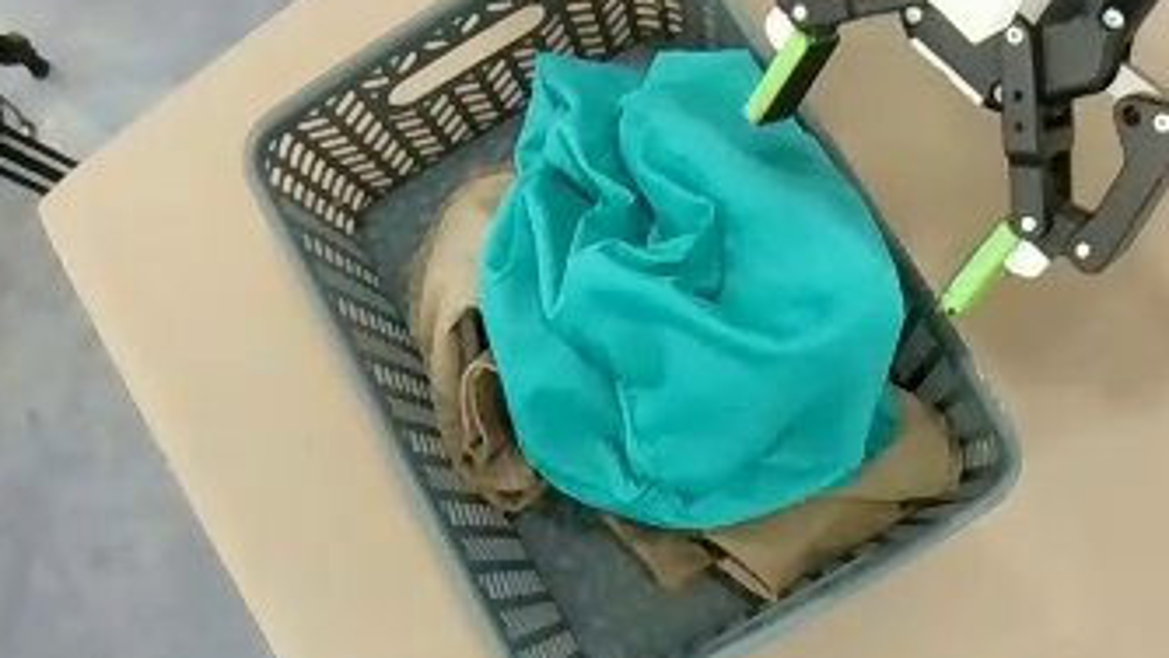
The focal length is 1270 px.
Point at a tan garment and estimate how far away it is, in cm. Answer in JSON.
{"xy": [442, 281], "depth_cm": 53.6}
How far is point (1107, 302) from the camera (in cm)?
57.3
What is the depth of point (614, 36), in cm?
62.1
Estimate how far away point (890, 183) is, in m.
0.606
